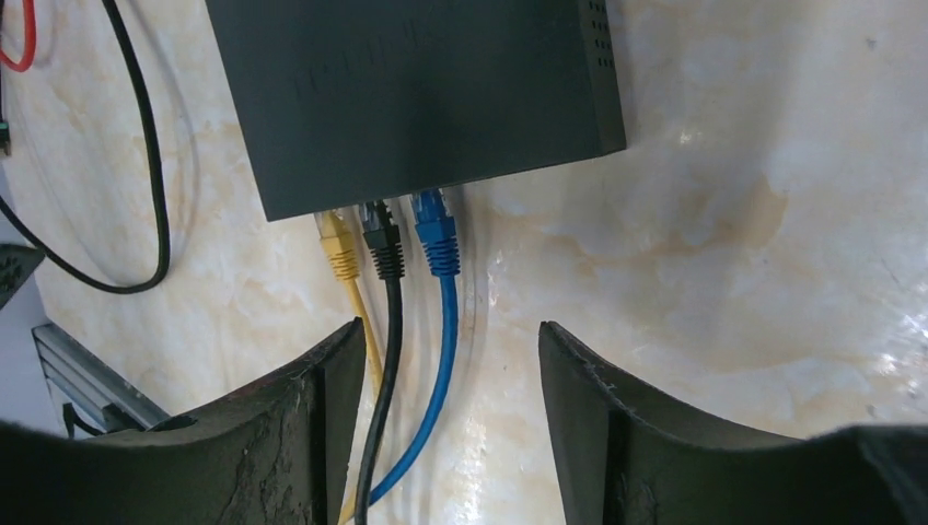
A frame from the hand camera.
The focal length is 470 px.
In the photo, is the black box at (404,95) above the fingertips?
yes
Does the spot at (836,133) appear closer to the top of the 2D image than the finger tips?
yes
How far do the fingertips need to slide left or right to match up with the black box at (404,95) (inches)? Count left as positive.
0.6
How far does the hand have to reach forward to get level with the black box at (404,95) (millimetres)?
63
